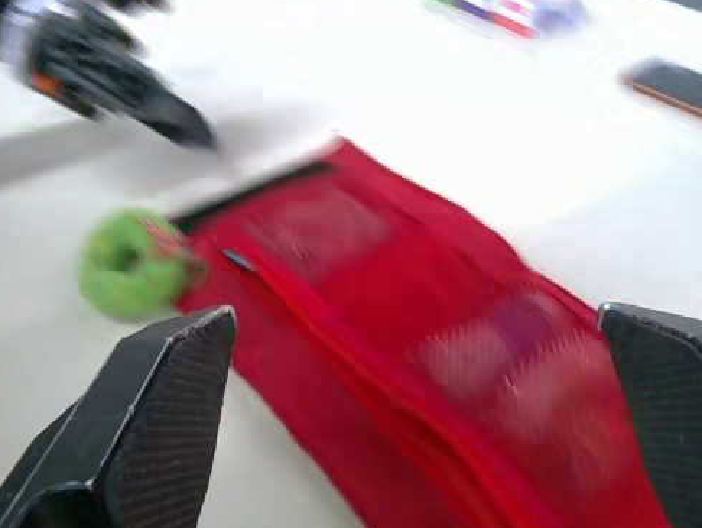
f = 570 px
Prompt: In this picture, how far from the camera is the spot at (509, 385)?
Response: Approx. 10.1 in

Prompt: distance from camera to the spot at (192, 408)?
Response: Approx. 3.1 in

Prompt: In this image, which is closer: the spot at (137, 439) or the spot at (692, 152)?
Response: The spot at (137, 439)

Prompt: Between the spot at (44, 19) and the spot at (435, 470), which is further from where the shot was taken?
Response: The spot at (44, 19)

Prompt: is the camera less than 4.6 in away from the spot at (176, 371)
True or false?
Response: True

